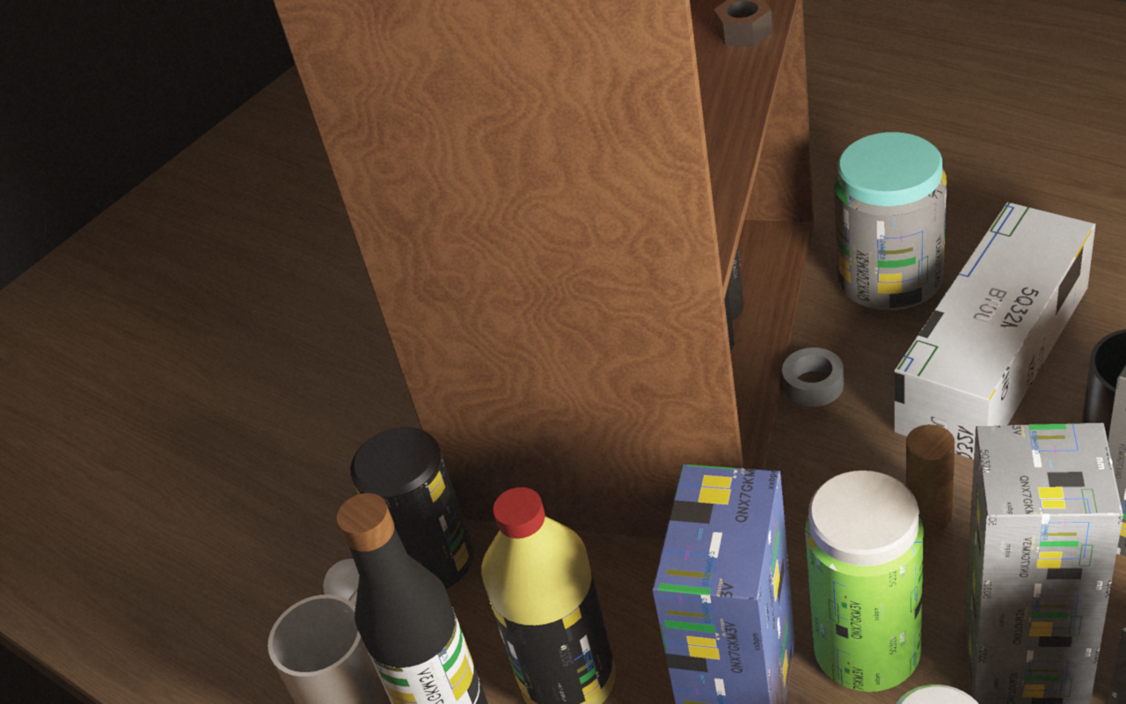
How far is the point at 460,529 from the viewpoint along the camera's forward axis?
1036mm

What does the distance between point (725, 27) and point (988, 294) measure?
0.953 feet

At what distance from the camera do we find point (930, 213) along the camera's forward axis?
111.9 centimetres

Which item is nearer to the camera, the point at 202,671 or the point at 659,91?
the point at 659,91

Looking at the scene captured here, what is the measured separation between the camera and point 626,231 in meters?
0.844

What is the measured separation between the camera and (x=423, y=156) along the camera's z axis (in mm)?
842

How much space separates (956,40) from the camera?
1.462 meters

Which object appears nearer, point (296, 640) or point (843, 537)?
point (843, 537)

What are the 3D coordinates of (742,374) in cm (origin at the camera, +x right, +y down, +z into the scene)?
(14.9, 1.9, 115.2)

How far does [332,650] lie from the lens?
1.006m

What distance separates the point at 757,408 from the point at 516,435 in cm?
22.1

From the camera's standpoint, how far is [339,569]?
1033 millimetres

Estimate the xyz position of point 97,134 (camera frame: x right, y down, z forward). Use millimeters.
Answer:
(-488, -228, 1459)

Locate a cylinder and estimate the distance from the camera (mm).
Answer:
(931,473), 973 mm

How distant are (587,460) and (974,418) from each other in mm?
288

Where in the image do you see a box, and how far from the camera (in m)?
[1039, 561], 0.798 m

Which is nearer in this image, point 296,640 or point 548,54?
point 548,54

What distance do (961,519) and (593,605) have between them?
0.299 metres

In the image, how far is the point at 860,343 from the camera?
116.7cm
